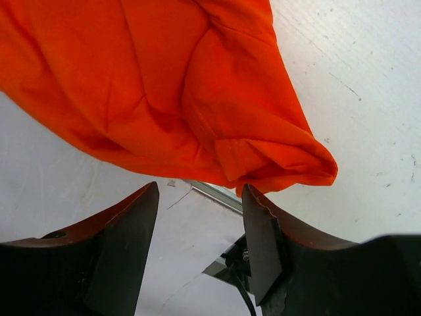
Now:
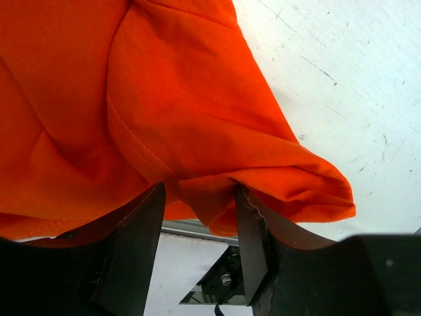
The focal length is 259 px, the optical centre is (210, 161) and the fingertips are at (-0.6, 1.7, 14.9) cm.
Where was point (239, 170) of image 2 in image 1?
[256, 139]
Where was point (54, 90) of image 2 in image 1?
[156, 71]
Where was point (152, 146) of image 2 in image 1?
[205, 114]
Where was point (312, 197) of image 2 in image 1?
[306, 169]
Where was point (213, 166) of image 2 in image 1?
[242, 134]
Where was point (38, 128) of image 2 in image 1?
[142, 93]
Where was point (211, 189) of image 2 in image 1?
[234, 149]
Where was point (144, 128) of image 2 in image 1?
[202, 102]
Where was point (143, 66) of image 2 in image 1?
[210, 63]
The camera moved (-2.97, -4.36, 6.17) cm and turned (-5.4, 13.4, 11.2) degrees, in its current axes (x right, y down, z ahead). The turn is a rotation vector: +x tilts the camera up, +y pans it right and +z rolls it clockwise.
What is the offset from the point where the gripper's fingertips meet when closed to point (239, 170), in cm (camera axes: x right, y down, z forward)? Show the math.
Match in image 1: (256, 139)
Lens distortion: small
With the camera's turn undone = (256, 139) rotated by (5.4, -13.4, -11.2) degrees = (188, 112)
Parallax in y = 112 - 170 = -58 px
Pixels from centre = 112 - 161 = -49 px
Depth = (focal length · move down - pixels from centre · move ahead) / parallax = (259 · (-4.36) - (-49) · 6.17) / (-58) = (-1129.24 - (-302.33)) / (-58) = -826.91 / (-58) = 14.3 cm
Right of the camera = (x - centre x) · depth / focal length = (239 - 210) · 14.3 / 259 = 1.6 cm
Down from the camera = (y - centre y) · depth / focal length = (170 - 161) · 14.3 / 259 = 0.5 cm
From the fingertips = (right, down, depth) - fingertips = (1.6, 0.5, 14.3) - (-0.6, 1.7, 14.9) = (2.2, -1.2, -0.6) cm
Is that point where the fingertips would close? maybe
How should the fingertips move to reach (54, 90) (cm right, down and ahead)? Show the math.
Match in image 1: (156, 71)
Lens distortion: small
With the camera's turn undone = (156, 71) rotated by (5.4, -13.4, -11.2) degrees = (63, 53)
Parallax in y = 53 - 90 = -37 px
Pixels from centre = 53 - 161 = -108 px
Depth = (focal length · move down - pixels from centre · move ahead) / parallax = (259 · (-4.36) - (-108) · 6.17) / (-37) = (-1129.24 - (-666.36)) / (-37) = -462.88 / (-37) = 12.5 cm
Right of the camera = (x - centre x) · depth / focal length = (54 - 210) · 12.5 / 259 = -7.5 cm
Down from the camera = (y - centre y) · depth / focal length = (90 - 161) · 12.5 / 259 = -3.4 cm
From the fingertips = (right, down, depth) - fingertips = (-7.5, -3.4, 12.5) - (-0.6, 1.7, 14.9) = (-6.9, -5.1, -2.4) cm
Is that point where the fingertips would close? no
